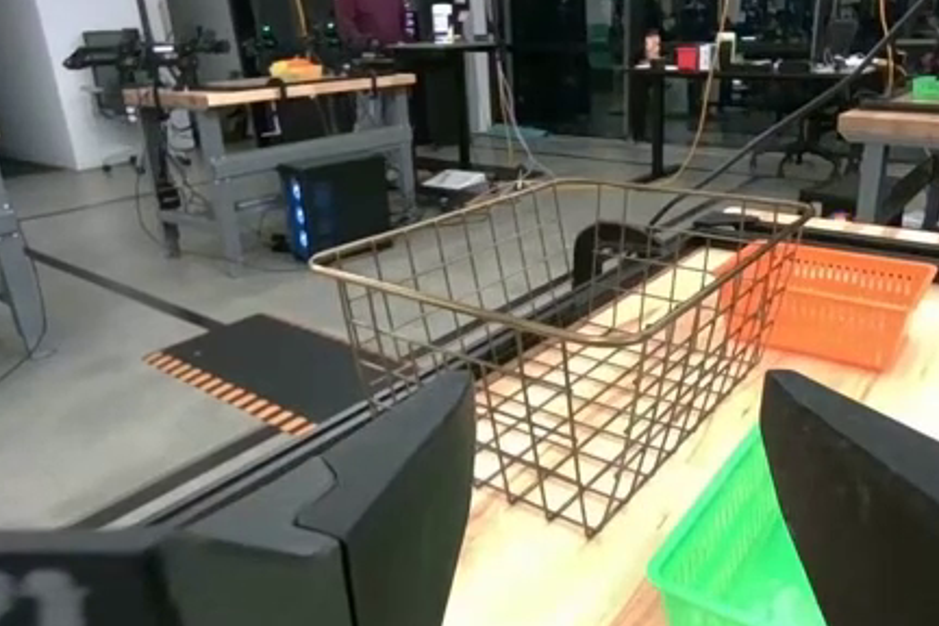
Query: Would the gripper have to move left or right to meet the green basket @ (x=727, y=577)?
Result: The answer is right.
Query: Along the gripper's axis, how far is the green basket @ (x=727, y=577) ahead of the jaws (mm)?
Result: About 152 mm.
